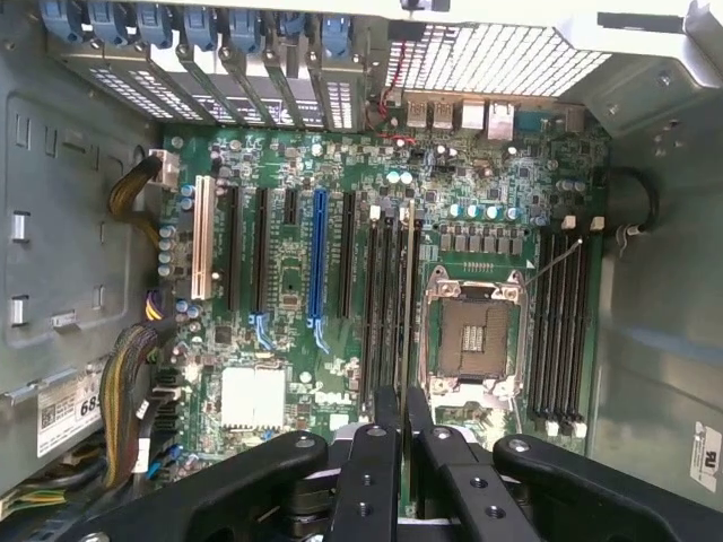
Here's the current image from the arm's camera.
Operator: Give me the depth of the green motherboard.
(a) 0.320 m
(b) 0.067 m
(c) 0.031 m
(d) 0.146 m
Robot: (a) 0.320 m
